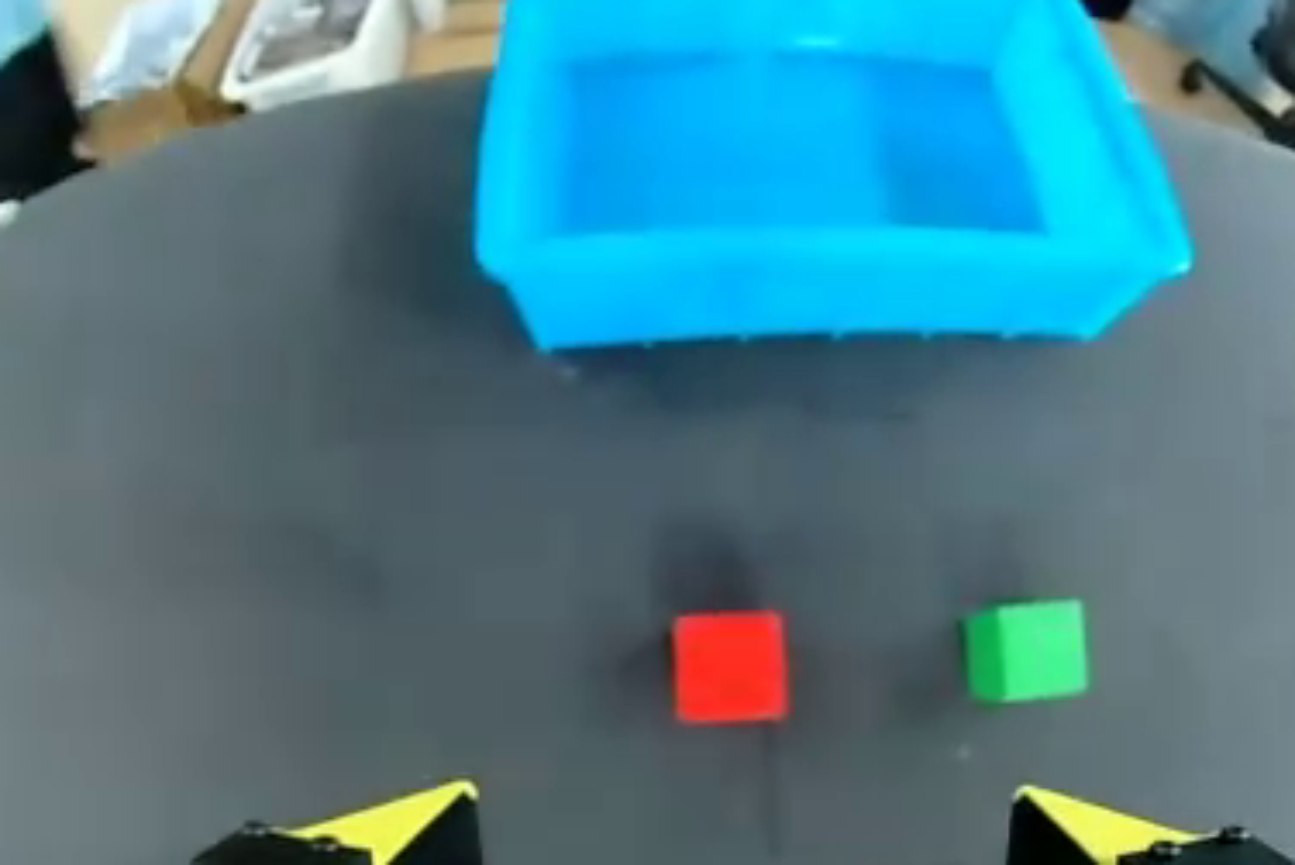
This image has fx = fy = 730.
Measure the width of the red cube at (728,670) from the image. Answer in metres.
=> 0.033 m
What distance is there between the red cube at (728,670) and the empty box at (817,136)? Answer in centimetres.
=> 22.2 cm
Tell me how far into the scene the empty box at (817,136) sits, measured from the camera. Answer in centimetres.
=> 27.7 cm
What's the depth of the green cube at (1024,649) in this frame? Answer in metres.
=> 0.216 m
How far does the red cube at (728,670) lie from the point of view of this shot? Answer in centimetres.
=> 20.8 cm
